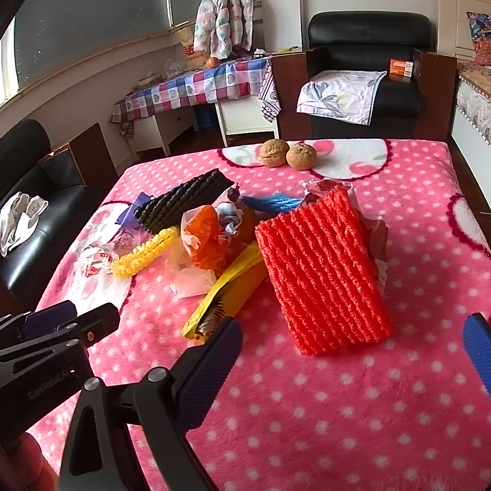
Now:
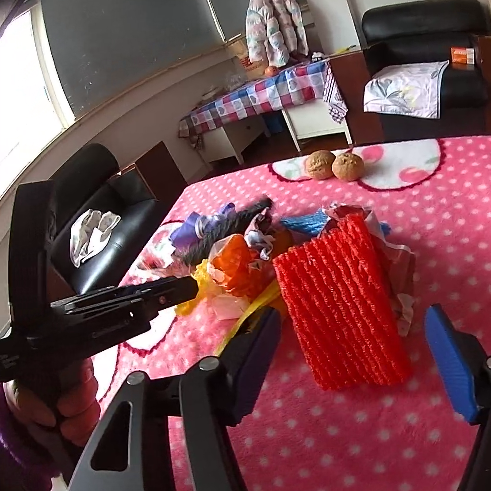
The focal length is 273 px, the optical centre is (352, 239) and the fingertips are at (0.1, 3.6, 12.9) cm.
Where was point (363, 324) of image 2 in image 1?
[349, 284]
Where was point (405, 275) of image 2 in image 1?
[382, 243]
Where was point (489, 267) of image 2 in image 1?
[439, 246]
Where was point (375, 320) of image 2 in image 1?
[362, 280]
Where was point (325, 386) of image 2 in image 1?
[310, 351]
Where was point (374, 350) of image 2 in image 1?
[361, 308]
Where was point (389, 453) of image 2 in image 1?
[381, 410]
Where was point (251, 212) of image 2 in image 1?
[218, 186]
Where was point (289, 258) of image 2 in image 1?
[275, 224]
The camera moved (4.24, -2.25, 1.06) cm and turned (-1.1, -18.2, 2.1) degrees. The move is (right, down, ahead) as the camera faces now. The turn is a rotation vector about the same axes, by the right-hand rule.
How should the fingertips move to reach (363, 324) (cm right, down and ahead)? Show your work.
Match in image 1: (349, 284)
Lens distortion: small
Without the rotation = (349, 284) rotated by (1.1, 18.2, -2.1) degrees = (440, 279)
Disparity in x = 440 - 363 = 77 px
Pixels from centre = 440 - 352 = 88 px
Depth = (focal length × move right - pixels from centre × move ahead) / disparity = (273 × 4.24 - 88 × 1.06) / 77 = (1157.52 - 93.28) / 77 = 1064.24 / 77 = 13.8 cm
Right of the camera ≈ 0.5 cm
Down from the camera ≈ 4.5 cm
From the fingertips = (right, down, depth) - fingertips = (0.5, 4.5, 13.8) - (0.1, 3.6, 12.9) = (0.4, 0.9, 0.9) cm
Between the fingers? maybe
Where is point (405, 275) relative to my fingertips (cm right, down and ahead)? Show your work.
Match in image 1: (382, 243)
Lens distortion: small
Without the rotation = (382, 243) rotated by (1.1, 18.2, -2.1) degrees = (476, 235)
Disparity in x = 476 - 405 = 71 px
Pixels from centre = 476 - 352 = 124 px
Depth = (focal length × move right - pixels from centre × move ahead) / disparity = (273 × 4.24 - 124 × 1.06) / 71 = (1157.52 - 131.44) / 71 = 1026.08 / 71 = 14.5 cm
Right of the camera = (x - centre x) × depth / focal length = (405 - 352) × 14.5 / 273 = 2.8 cm
Down from the camera = (y - centre y) × depth / focal length = (275 - 239) × 14.5 / 273 = 1.9 cm
From the fingertips = (right, down, depth) - fingertips = (2.8, 1.9, 14.5) - (0.1, 3.6, 12.9) = (2.7, -1.7, 1.6) cm
Between the fingers? no
